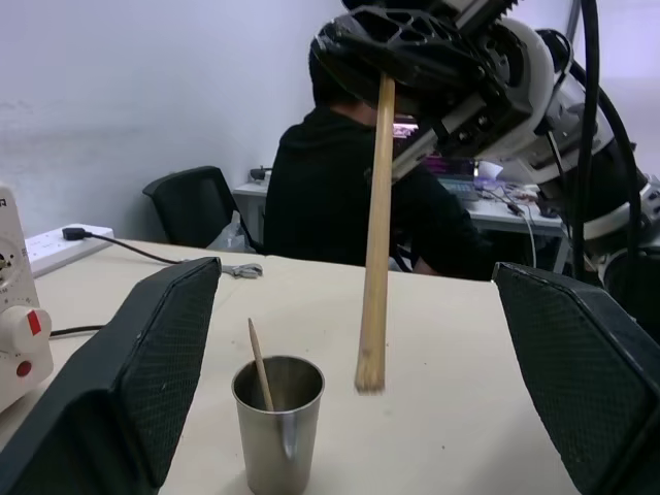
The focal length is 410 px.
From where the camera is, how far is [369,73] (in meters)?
0.14

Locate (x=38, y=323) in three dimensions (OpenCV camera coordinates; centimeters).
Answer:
(-23.1, 6.0, 33.3)

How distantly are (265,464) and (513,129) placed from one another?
25.7 centimetres

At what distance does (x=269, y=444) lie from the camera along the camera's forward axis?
26.9 centimetres

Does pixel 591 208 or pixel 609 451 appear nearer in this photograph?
pixel 609 451

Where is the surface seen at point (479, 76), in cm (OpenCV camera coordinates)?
(6.6, -7.2, 16.6)

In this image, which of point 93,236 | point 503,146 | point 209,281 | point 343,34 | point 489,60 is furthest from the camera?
point 93,236

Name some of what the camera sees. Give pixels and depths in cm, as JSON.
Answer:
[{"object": "cup", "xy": [277, 423], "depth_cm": 26.4}]

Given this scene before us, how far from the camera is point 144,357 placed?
63 mm

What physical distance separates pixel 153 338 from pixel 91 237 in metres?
0.76

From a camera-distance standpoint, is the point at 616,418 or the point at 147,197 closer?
the point at 616,418

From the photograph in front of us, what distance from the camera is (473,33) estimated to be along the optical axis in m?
0.17

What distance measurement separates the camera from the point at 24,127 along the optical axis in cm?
74.4

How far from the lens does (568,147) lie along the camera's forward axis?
24.1 cm

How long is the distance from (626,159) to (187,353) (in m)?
0.28

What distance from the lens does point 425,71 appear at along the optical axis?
0.15 meters

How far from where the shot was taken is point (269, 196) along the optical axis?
1066 mm

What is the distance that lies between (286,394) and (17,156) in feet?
2.44
